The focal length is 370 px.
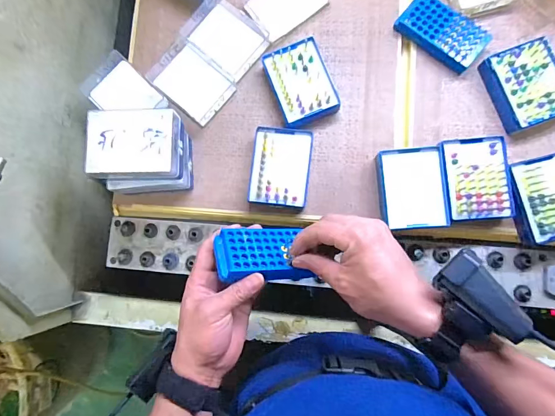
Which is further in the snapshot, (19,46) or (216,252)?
(19,46)

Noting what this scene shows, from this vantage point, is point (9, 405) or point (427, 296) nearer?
point (427, 296)

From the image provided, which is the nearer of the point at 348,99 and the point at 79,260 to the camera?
the point at 348,99

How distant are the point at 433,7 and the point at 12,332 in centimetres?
71.8

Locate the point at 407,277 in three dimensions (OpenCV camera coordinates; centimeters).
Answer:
(11.7, 6.3, 34.0)

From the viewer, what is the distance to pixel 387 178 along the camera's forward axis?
19.24 inches

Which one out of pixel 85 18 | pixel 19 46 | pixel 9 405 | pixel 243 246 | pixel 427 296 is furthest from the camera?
pixel 9 405

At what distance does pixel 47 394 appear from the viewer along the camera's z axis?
0.990m

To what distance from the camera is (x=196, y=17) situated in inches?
21.07

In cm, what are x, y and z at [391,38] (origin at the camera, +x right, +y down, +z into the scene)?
(16.4, -24.4, 53.6)

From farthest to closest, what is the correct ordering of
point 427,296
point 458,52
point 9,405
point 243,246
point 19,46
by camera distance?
1. point 9,405
2. point 458,52
3. point 19,46
4. point 243,246
5. point 427,296

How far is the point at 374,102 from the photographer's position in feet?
1.728

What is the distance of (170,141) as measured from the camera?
0.432 m

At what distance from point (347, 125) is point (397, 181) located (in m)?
0.107

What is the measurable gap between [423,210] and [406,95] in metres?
0.167

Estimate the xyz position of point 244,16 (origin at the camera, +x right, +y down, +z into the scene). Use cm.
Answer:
(-4.8, -28.1, 53.5)

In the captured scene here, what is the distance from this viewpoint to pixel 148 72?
1.730 feet

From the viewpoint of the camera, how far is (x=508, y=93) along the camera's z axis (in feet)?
1.624

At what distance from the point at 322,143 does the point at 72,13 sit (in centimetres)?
43.4

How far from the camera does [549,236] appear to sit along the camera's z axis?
1.564ft

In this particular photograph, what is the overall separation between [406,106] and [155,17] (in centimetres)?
40.4

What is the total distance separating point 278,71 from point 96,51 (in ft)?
1.126

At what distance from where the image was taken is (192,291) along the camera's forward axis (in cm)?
39.5
